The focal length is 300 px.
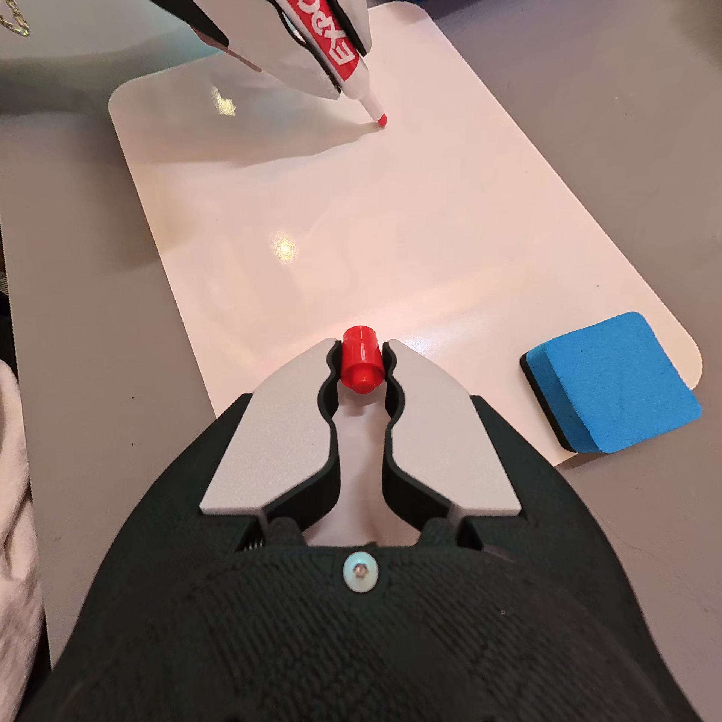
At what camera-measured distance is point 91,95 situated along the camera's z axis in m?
0.200

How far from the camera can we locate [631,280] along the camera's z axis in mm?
164

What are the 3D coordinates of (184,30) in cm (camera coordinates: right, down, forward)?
(-12.7, -23.8, 21.8)

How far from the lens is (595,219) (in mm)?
176

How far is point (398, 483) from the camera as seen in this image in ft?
0.231

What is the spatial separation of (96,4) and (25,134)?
0.128 meters

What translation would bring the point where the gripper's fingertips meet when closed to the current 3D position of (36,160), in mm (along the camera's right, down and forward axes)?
(-199, -115, 41)

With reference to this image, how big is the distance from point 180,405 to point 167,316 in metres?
0.048

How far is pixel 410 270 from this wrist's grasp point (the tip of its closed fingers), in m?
0.053

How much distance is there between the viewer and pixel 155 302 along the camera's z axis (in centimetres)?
16.0

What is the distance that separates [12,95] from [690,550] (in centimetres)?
45.7

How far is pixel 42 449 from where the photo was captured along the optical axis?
140 millimetres

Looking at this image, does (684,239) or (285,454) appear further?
(684,239)

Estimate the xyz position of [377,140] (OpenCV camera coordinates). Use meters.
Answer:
(0.010, -0.138, 0.190)

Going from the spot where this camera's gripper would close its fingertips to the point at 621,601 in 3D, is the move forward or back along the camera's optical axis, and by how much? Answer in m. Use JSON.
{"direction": "back", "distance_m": 0.095}

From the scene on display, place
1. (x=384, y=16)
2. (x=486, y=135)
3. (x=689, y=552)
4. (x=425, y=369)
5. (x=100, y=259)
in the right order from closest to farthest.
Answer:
(x=425, y=369) → (x=689, y=552) → (x=100, y=259) → (x=486, y=135) → (x=384, y=16)

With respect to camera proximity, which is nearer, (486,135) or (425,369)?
(425,369)

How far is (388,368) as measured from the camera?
12.3 cm

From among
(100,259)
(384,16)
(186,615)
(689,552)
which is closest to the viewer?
(186,615)

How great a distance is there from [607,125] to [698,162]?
58mm

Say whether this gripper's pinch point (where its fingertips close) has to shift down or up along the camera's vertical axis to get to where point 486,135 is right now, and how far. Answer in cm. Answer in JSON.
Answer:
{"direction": "up", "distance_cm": 13.6}

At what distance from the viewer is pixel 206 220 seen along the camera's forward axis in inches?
6.83

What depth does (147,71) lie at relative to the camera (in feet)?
0.677

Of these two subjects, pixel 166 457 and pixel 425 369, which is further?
pixel 166 457

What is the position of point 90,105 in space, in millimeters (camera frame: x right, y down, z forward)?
(-177, -167, 198)

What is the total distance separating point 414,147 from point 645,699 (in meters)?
0.232

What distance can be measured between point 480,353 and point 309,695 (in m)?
0.140
